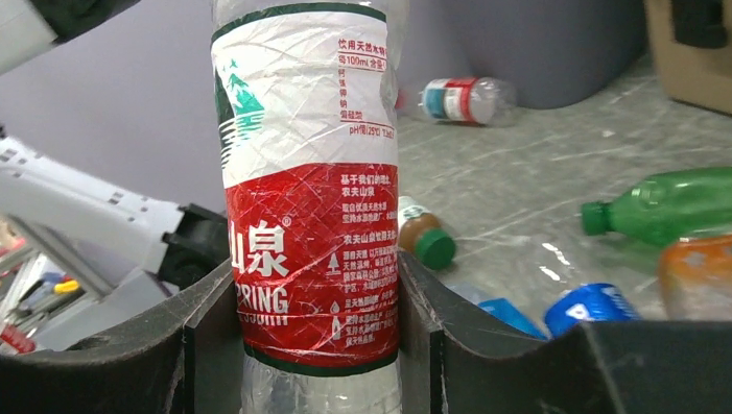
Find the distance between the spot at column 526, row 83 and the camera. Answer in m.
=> 0.615 metres.
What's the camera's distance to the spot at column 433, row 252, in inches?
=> 18.0 inches.
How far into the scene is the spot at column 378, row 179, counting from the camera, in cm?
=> 11.0 centimetres.
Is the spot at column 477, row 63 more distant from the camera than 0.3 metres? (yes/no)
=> Yes.
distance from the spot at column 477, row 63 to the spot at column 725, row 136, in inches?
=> 12.3 inches.
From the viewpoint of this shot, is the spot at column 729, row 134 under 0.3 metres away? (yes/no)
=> No.
